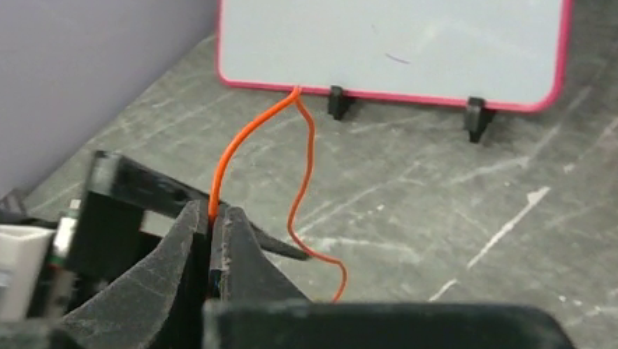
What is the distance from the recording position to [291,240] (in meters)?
0.611

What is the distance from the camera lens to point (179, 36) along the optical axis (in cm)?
84.8

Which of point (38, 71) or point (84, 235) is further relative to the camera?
point (38, 71)

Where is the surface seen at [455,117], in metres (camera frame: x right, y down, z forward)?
(0.142, -0.057, 0.617)

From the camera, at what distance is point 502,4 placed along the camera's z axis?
542 millimetres

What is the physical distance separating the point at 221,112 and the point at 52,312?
1.611 feet

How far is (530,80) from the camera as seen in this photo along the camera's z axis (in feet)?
1.752

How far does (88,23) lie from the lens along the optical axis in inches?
29.70

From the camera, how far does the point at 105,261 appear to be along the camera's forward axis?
12.06 inches

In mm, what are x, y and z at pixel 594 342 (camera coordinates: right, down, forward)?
(205, 121, 469)

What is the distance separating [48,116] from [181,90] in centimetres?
18.5

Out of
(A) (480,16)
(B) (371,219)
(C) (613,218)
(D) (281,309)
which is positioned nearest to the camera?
(D) (281,309)

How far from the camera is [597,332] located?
471 mm

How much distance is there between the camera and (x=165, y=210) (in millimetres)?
311

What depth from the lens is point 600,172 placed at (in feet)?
1.754

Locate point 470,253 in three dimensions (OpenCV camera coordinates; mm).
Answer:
(135, 66, 539)

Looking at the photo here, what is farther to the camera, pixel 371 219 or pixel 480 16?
pixel 371 219

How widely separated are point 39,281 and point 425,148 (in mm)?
421

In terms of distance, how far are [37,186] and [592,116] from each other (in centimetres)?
69.4

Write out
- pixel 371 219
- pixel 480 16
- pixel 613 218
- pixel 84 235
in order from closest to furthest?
pixel 84 235 < pixel 613 218 < pixel 480 16 < pixel 371 219

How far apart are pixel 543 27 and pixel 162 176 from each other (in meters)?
0.366

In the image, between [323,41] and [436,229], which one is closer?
[436,229]

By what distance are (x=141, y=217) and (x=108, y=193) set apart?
3.7 centimetres
